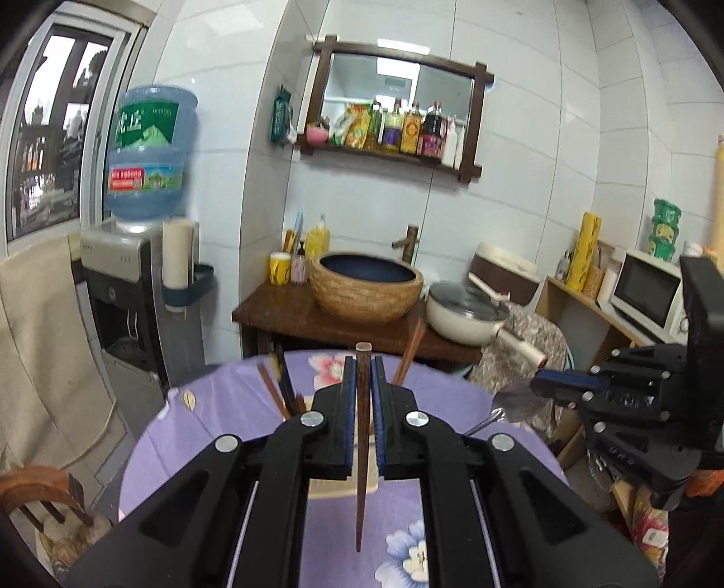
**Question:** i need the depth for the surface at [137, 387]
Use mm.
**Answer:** It's about 663 millimeters away.

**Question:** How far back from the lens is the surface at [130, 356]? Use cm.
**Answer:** That's 66.5 centimeters.

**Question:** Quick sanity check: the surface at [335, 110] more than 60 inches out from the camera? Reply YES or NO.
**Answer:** NO

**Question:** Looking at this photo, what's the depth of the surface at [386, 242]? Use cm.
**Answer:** 117.0 centimeters or so.

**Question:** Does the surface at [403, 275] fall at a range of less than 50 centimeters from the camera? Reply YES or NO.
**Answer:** NO

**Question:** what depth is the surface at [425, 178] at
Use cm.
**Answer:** 106.5 centimeters or so.

